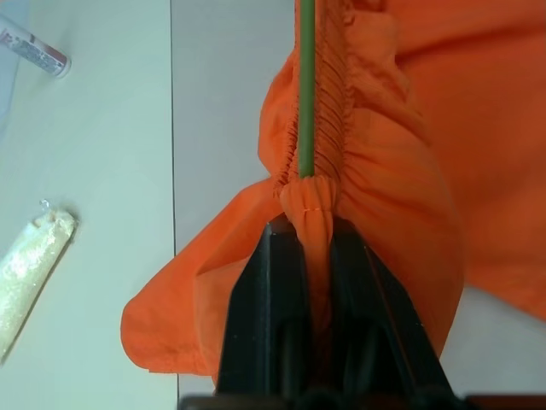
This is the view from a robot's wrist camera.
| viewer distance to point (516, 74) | 0.20 metres |
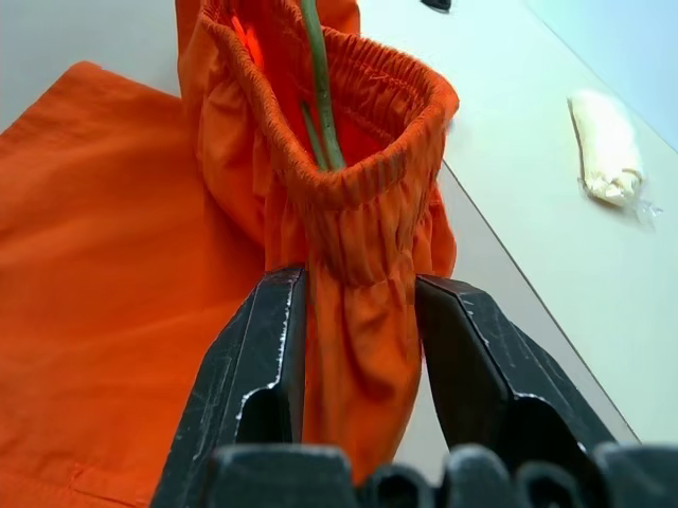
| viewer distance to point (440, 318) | 0.08 metres |
